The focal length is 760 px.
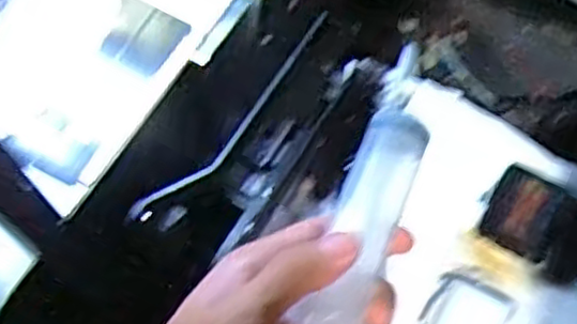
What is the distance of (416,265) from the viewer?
0.386 metres

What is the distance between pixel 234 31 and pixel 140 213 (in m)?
0.118

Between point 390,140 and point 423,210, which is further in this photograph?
point 423,210

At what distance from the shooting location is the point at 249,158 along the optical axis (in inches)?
19.20

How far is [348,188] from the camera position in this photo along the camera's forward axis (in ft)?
1.161

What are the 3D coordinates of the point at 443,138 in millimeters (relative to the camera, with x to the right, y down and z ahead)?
(87, -13, 422)

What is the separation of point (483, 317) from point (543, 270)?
5.0cm

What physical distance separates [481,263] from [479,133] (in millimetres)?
80

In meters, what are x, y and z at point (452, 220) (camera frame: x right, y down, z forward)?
(0.089, 0.032, 0.403)

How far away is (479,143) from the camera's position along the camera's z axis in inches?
16.82

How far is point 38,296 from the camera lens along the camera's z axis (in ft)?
1.293

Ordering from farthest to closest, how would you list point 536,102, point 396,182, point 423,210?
1. point 536,102
2. point 423,210
3. point 396,182

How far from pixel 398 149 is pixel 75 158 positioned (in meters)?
0.171

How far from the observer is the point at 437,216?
401mm

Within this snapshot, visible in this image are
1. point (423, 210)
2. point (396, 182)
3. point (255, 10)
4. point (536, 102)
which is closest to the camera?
point (396, 182)

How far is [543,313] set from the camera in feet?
1.263

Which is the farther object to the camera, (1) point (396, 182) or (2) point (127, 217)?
(2) point (127, 217)

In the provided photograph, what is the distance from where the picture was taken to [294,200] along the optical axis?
0.421 meters

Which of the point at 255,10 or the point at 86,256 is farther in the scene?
the point at 255,10

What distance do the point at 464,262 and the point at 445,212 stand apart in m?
0.029

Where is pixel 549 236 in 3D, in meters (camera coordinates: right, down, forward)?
(0.141, 0.040, 0.397)

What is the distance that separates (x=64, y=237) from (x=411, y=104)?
0.648ft

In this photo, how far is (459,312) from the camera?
0.370 meters
